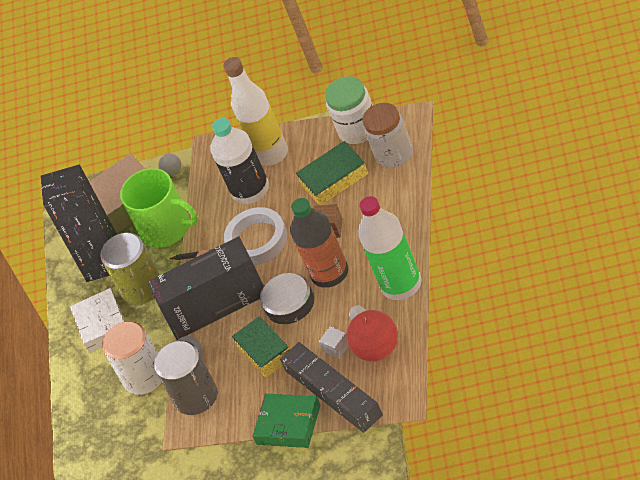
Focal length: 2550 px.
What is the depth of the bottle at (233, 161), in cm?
438.1
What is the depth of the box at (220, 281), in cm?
411.0
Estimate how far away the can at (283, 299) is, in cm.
423.3
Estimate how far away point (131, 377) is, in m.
4.092
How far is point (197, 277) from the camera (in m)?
4.121
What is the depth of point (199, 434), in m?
4.049
